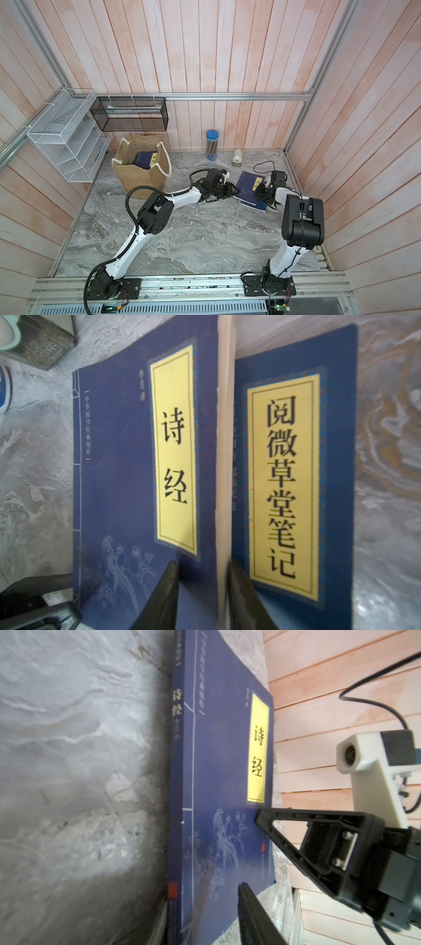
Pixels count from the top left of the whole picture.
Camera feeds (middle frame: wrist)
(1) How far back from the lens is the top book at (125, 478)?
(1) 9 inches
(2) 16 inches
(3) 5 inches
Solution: 3
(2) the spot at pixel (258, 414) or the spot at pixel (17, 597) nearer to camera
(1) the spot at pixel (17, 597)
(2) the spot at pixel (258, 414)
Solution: 2
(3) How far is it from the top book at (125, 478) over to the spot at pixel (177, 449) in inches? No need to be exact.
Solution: 2 inches
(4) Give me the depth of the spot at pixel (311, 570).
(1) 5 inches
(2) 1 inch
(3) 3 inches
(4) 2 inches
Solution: 3
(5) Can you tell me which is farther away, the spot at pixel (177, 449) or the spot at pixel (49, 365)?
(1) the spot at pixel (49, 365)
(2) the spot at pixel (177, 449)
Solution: 1
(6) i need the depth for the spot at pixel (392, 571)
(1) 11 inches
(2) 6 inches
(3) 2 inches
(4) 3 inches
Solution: 4
